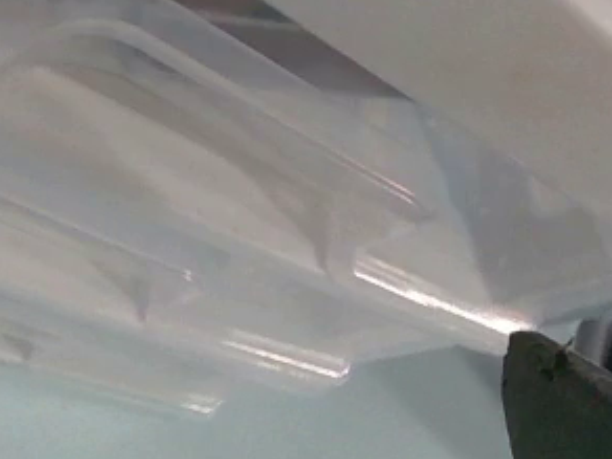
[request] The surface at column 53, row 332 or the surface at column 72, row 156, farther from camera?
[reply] the surface at column 53, row 332
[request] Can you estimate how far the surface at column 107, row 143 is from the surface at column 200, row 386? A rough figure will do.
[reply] about 179 millimetres
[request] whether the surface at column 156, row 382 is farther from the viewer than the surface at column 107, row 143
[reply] yes
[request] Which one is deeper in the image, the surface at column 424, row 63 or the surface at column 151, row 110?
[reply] the surface at column 151, row 110
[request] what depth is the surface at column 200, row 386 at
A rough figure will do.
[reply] about 332 millimetres
